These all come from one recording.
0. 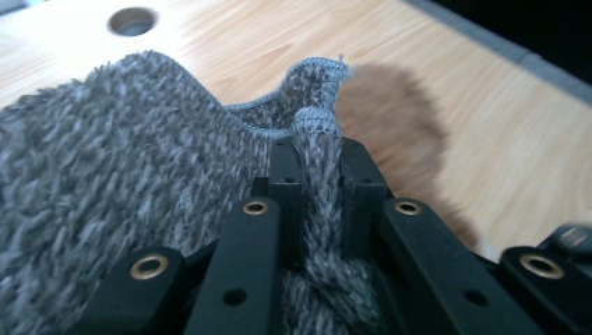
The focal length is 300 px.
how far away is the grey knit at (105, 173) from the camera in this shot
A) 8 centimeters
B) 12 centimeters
B) 12 centimeters
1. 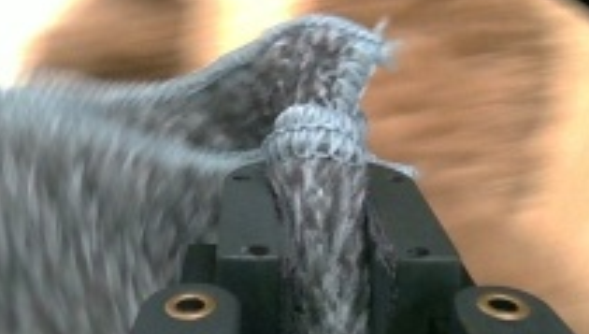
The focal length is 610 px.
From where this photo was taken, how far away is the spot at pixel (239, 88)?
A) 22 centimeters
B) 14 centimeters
B) 14 centimeters
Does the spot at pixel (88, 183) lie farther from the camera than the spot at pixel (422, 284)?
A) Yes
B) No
A) Yes
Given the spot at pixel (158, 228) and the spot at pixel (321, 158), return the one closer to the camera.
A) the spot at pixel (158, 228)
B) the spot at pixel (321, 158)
B) the spot at pixel (321, 158)
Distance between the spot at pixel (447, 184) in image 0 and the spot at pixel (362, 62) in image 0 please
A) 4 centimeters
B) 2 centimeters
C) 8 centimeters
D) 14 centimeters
D) 14 centimeters
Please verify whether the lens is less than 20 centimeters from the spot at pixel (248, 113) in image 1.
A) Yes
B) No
A) Yes
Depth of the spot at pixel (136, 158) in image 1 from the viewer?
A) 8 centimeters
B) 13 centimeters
B) 13 centimeters
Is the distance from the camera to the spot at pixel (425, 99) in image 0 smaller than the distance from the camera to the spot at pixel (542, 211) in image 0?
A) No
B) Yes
A) No
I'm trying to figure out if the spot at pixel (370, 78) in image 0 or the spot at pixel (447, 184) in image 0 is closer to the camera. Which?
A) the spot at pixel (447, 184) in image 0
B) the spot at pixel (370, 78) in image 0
A) the spot at pixel (447, 184) in image 0
